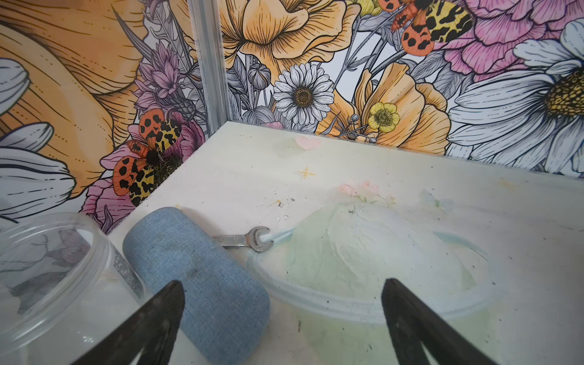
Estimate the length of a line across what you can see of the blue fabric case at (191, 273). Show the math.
Actual size ≈ 15.5 cm
Opposite edges: (144, 217), (255, 348)
Size in pixels = sqrt((255 - 144)^2 + (348 - 217)^2) = 172 px
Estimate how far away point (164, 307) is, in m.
0.081
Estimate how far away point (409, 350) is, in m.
0.080
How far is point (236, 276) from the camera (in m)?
0.173
